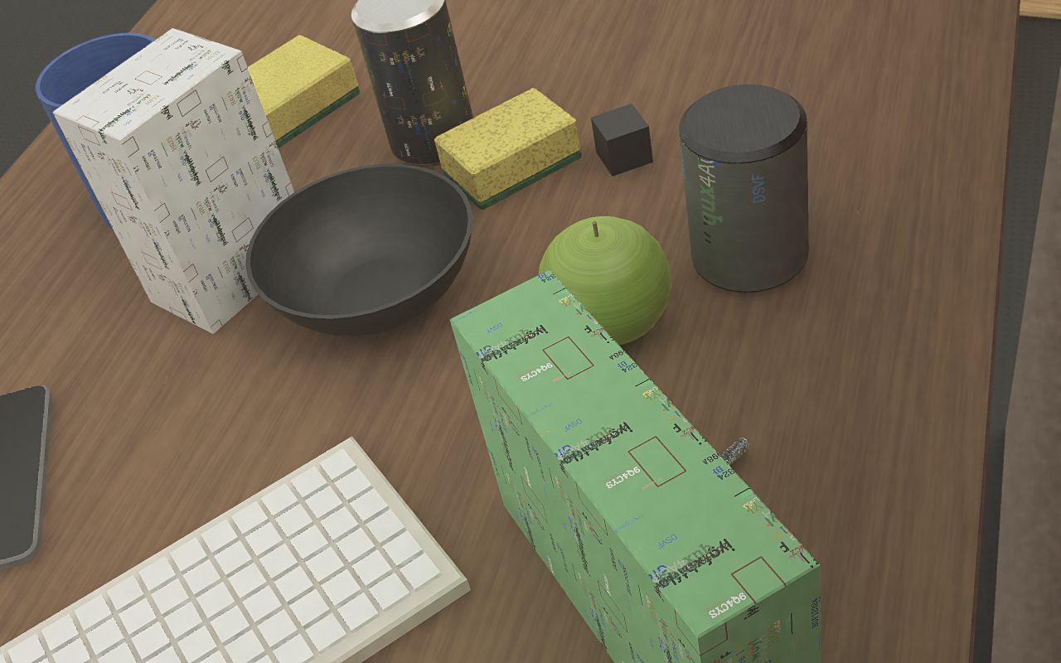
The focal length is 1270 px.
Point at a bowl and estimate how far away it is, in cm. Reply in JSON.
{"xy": [361, 249], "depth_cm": 87.6}
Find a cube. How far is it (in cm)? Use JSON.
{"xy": [622, 139], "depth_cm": 88.0}
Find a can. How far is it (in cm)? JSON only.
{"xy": [746, 186], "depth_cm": 73.0}
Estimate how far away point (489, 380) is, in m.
0.587
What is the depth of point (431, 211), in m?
0.862
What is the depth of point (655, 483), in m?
0.515
